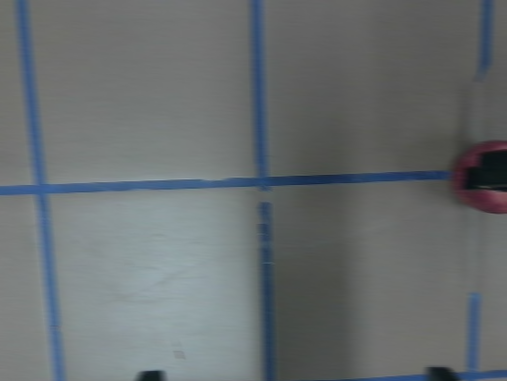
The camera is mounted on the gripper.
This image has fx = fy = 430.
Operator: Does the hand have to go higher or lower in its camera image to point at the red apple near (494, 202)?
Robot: up
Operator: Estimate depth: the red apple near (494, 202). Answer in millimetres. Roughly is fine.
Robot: 421mm
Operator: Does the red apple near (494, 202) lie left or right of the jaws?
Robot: right
